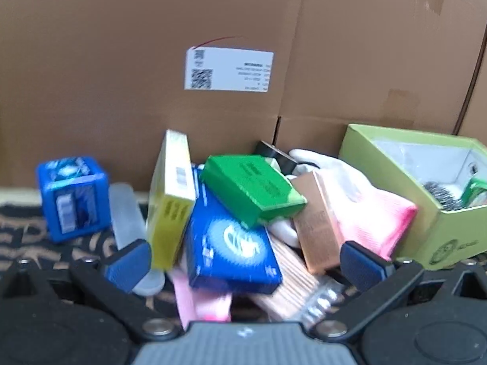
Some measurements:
Reading across the image the way English is read, which one comes earlier, the blue pack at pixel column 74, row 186 or the green packet at pixel column 258, row 194?
Answer:
the blue pack
Answer false or true: the green packet at pixel column 258, row 194 is to the left of the blue pack.
Answer:
false
Suppose a camera move to centre the green box at pixel column 461, row 232 is too large. Which side of centre will the green box at pixel column 461, row 232 end up on, right or left?
Answer:
left
